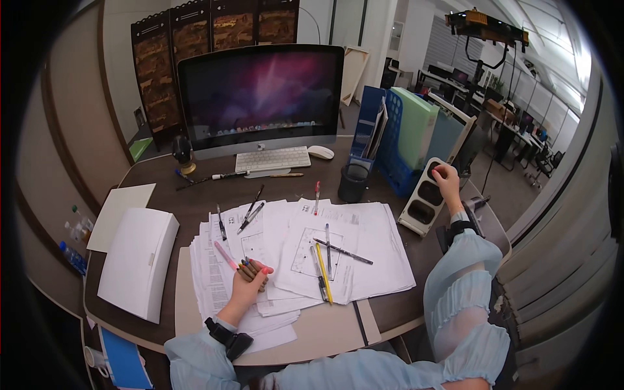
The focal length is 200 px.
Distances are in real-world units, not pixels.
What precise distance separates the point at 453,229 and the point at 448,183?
0.403ft

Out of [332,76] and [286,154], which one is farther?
[286,154]

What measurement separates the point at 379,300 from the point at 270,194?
44.7 cm

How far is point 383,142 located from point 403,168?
0.135 m

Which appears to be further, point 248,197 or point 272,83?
point 248,197

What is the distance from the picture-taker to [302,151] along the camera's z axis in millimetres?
774

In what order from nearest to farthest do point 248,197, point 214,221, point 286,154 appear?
1. point 214,221
2. point 248,197
3. point 286,154

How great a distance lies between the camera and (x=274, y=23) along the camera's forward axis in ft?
4.491

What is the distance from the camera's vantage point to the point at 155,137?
1.733m

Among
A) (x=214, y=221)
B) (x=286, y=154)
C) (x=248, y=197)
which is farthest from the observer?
(x=286, y=154)

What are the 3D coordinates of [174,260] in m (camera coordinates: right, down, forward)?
(-0.393, 0.184, 0.411)

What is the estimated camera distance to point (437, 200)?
0.521 metres

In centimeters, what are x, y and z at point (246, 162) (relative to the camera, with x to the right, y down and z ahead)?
(-27.5, -11.1, 70.7)

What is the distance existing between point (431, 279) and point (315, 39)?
14.677ft

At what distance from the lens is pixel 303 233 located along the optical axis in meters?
0.524

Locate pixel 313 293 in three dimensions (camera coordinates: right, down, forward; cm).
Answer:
(-1.6, 23.1, 41.4)

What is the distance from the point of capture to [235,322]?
31.6 centimetres

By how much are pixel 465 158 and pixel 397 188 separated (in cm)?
30.4

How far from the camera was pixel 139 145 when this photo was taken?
6.017 ft

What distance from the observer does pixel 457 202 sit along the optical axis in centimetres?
41.0

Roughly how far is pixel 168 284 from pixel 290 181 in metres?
0.508

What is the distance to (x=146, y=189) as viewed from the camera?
56.9cm
